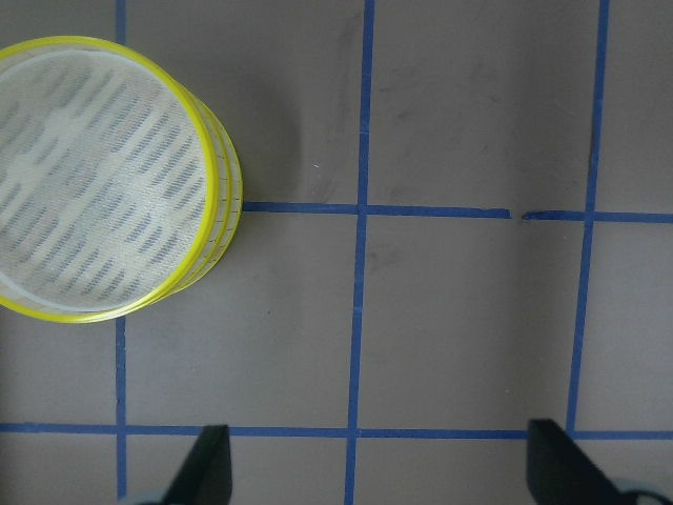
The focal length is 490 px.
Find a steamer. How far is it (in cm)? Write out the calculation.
Position in the image: (223, 199)
Opposite edges: (121, 45), (121, 316)
Size in the image = 316 - 45 = 271 px
True size ≈ 20.1 cm
Distance from the camera = focal length · true size / size in the image = 490 · 20.1 / 271 = 36.3 cm
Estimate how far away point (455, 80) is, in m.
0.484
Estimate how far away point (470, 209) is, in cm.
49.8
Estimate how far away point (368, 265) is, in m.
0.501
